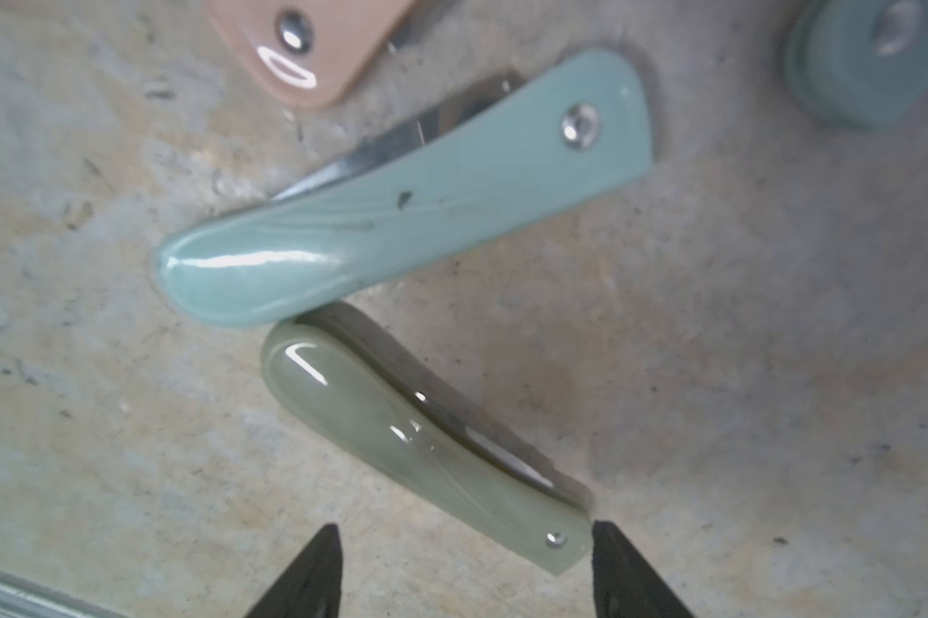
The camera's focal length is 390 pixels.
- In a top-to-bottom list of what's in the photo, would the olive knife at [422, 451] be placed ahead of the pink knife at [319, 15]?
= no
- Suppose the lens is sharp at the distance of the pink knife at [319, 15]. Is the olive knife at [422, 451] blurry from being in front of the focus or behind the focus?
= behind the focus
